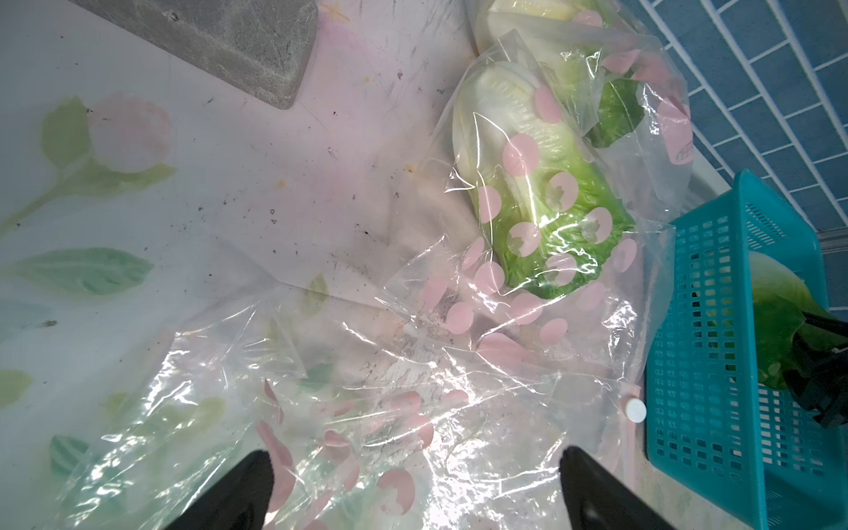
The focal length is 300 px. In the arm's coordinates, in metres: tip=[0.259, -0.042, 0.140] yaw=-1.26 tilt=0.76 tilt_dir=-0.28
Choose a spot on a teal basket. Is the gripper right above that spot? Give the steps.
Teal basket: at (734, 440)
Spot straight below the gripper: (329, 385)
Gap right in the picture ≈ 0.353 m
Gap up in the picture ≈ -0.061 m
Picture right, in the arm's axes = (cos(yaw), sin(yaw)) = (cos(-1.26), sin(-1.26)) = (0.306, -0.952)
Picture up, in the arm's axes = (-sin(yaw), cos(yaw)) = (0.952, 0.306)
Move = gap right · picture right + gap up · picture up = 0.353 · (0.306, -0.952) + (-0.061) · (0.952, 0.306) = (0.050, -0.355) m
Goal = tip + move = (0.259, -0.042) + (0.050, -0.355) = (0.309, -0.397) m
Distance to move = √(0.050² + (-0.355)²) = 0.359 m
Lined up (within 0.02 m)? 0.359 ≥ 0.02, so no
